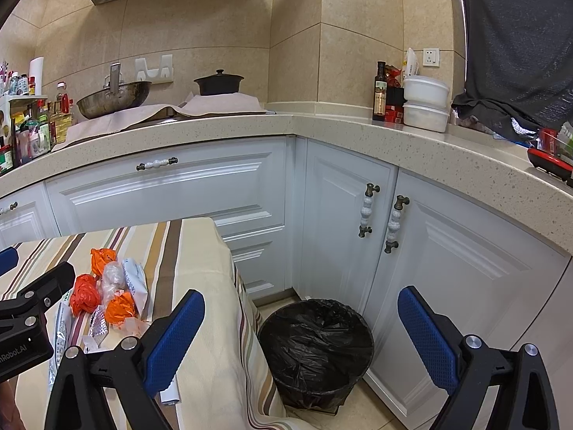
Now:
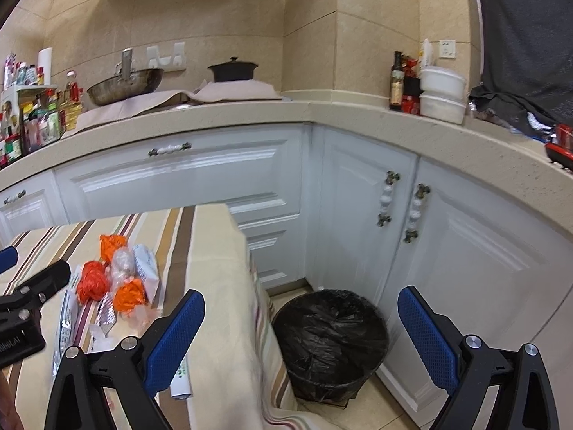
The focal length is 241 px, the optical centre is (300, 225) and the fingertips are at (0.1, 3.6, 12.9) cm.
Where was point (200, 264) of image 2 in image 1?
[186, 277]
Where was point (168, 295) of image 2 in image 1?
[157, 308]
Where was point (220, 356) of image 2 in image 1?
[205, 365]
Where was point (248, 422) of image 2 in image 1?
[233, 426]
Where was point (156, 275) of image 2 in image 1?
[145, 288]
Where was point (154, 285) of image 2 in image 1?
[143, 298]
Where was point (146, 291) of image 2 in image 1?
[136, 304]
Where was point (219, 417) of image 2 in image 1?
[205, 421]
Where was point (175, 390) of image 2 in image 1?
[165, 396]
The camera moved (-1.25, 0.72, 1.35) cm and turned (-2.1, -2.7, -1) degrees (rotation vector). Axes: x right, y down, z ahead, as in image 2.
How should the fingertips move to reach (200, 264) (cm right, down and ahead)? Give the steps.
Match in image 1: (186, 277)
Lens distortion: too large to triangulate
Estimated depth ≈ 33.8 cm
Right of the camera ≈ -15.2 cm
Down from the camera ≈ 5.9 cm
Offset = (right, down, depth) − fingertips = (-15.2, 5.9, 33.8) − (0.1, 3.6, 12.9) = (-15.3, 2.3, 20.9) cm
Between the fingers? no
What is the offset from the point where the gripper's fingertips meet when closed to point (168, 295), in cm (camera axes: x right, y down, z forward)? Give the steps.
Match in image 1: (157, 308)
Lens distortion: too large to triangulate
Estimated depth ≈ 27.6 cm
Right of the camera ≈ -17.6 cm
Down from the camera ≈ 9.4 cm
Offset = (right, down, depth) − fingertips = (-17.6, 9.4, 27.6) − (0.1, 3.6, 12.9) = (-17.7, 5.8, 14.7) cm
Between the fingers? no
